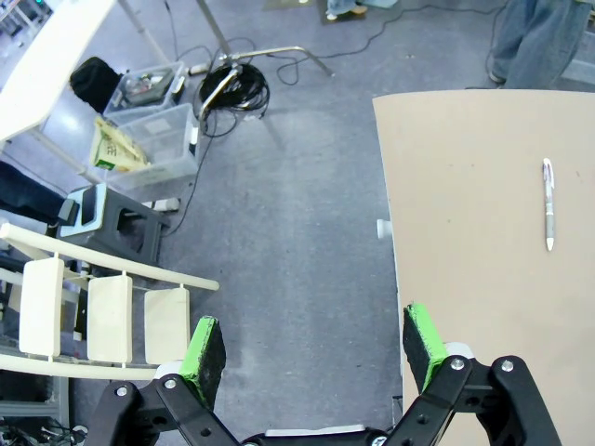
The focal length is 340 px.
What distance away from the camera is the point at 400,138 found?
1.548ft

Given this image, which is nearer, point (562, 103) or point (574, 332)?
point (574, 332)

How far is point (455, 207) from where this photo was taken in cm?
42.0

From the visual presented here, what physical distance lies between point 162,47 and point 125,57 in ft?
1.349

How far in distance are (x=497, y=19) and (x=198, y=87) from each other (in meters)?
1.987

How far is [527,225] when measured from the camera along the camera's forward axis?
0.386 m

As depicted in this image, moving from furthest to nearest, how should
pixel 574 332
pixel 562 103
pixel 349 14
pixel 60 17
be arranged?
pixel 349 14 → pixel 60 17 → pixel 562 103 → pixel 574 332

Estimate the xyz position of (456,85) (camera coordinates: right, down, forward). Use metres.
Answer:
(0.814, -0.726, 1.491)

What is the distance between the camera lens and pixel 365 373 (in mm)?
1169

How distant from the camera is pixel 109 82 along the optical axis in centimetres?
187.9

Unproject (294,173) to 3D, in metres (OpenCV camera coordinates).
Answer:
(-0.013, -0.247, 1.521)

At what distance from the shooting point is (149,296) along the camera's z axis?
1261mm

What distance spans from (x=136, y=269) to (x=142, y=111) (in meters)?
1.086

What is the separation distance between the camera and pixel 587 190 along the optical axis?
0.374m

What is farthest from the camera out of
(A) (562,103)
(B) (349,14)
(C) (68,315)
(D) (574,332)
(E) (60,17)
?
(B) (349,14)

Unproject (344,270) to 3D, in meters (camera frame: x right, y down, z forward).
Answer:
(0.188, 0.171, 1.319)

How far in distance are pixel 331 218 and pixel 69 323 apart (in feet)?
5.164

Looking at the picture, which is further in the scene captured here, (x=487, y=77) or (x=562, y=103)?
(x=487, y=77)

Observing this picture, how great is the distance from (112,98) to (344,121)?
152.1cm

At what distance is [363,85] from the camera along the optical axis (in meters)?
1.610

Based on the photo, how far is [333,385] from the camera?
1.179 metres

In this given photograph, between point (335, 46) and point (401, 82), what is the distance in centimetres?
47.7

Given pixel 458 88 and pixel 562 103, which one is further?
pixel 458 88
